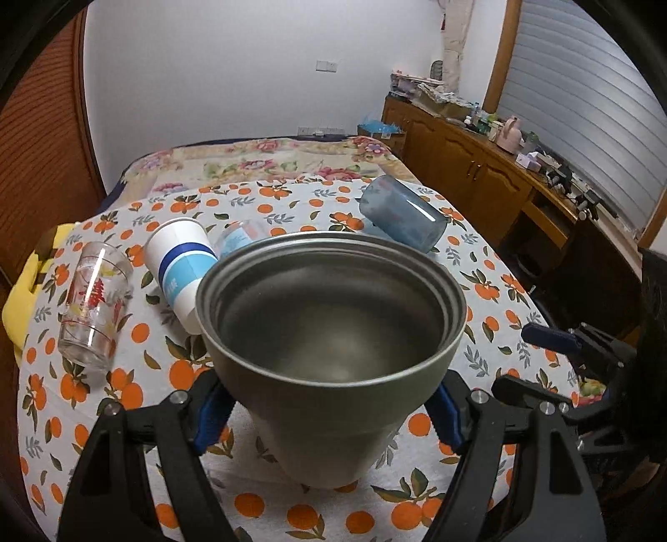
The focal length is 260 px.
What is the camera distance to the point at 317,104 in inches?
69.04

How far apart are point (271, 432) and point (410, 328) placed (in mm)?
78

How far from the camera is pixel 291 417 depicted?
60 millimetres

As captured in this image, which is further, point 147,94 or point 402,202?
point 147,94

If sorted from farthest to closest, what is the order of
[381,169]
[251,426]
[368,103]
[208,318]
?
[368,103], [381,169], [251,426], [208,318]

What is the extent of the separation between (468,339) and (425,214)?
14.7cm

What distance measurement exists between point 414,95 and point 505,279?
1914mm

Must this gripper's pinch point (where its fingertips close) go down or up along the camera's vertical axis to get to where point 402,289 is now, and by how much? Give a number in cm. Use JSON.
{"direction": "up", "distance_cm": 2.9}

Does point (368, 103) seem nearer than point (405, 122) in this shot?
No

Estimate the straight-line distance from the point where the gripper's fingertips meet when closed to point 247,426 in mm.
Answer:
99

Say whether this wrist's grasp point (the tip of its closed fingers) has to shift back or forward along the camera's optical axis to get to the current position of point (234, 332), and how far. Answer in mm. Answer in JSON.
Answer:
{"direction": "back", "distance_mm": 22}

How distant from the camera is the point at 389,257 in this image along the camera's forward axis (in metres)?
0.12

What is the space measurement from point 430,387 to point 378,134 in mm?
1961

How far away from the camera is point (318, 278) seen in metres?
0.13

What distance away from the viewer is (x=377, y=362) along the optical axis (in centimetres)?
12.3

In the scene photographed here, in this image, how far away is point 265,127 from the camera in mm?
1779

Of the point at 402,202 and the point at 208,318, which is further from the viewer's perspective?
the point at 402,202

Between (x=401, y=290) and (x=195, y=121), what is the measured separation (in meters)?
2.13

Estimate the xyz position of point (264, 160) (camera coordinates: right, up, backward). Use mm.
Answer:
(-292, 513, -1019)

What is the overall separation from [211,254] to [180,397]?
148mm

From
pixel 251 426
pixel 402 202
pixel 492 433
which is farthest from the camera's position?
pixel 402 202

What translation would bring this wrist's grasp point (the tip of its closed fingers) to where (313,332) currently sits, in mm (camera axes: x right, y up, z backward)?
(-9, 6, -1)

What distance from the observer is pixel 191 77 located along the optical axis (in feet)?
3.99

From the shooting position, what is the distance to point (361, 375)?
0.12 m

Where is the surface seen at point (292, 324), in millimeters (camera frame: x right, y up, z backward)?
(-20, -24, -130)

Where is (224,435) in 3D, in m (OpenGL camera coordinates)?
(-0.077, -0.114, -0.147)

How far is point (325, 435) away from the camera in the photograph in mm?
64
